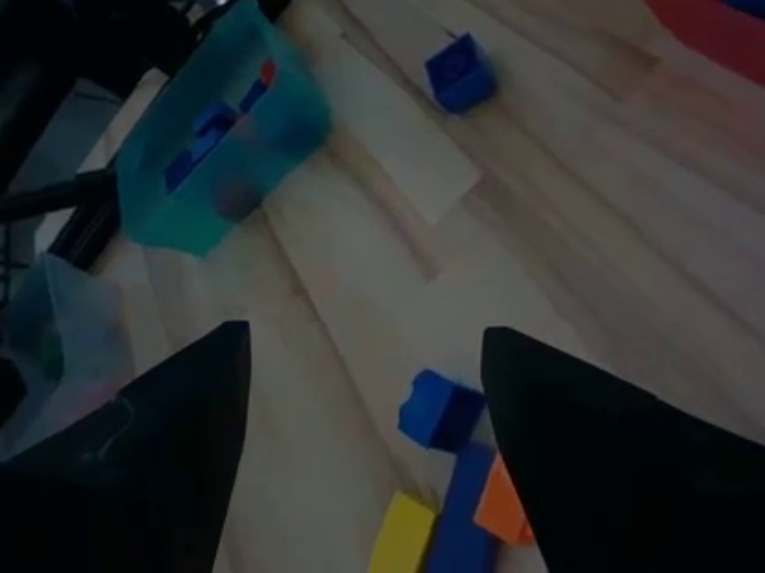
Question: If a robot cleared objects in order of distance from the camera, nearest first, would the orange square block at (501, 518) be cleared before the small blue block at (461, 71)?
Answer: yes

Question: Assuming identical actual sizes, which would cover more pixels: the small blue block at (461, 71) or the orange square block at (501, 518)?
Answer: the orange square block

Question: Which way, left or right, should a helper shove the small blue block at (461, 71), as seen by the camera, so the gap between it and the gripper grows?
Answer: right

